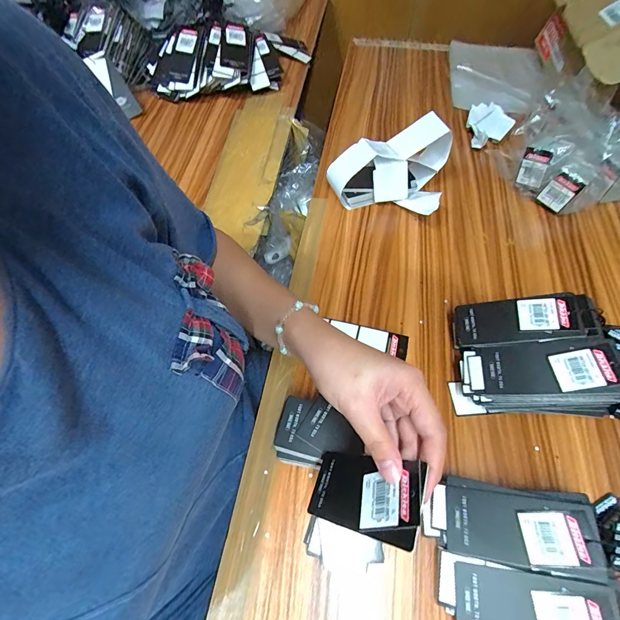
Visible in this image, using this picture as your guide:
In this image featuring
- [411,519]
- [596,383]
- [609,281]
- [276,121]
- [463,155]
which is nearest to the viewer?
[411,519]

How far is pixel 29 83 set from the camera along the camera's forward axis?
15.3 cm

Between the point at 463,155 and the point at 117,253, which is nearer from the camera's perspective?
the point at 117,253

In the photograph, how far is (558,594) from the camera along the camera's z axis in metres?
0.260

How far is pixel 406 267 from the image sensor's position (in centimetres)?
45.8

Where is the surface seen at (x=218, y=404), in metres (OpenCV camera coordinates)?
(-0.061, 0.063, 0.233)

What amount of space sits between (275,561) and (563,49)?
34.82 inches

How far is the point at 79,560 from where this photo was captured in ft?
0.541

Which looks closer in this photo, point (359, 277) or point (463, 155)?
point (359, 277)

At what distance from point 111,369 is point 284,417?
187mm

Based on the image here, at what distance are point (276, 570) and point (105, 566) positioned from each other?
17.1cm

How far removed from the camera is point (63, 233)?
16.1 cm

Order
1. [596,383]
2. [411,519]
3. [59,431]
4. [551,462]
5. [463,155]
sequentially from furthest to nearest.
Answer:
1. [463,155]
2. [551,462]
3. [596,383]
4. [411,519]
5. [59,431]

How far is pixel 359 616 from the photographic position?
281 millimetres

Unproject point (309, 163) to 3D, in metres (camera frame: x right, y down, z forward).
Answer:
(-0.001, -0.279, 0.664)

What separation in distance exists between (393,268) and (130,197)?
341 mm

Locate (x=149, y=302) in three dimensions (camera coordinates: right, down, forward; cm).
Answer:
(-8.9, -0.4, 19.3)

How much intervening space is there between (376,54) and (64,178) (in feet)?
2.661

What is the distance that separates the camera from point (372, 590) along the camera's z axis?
11.30 inches

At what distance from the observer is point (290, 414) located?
1.101 feet

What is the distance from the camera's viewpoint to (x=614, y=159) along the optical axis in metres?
0.478

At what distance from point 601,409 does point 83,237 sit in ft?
1.434
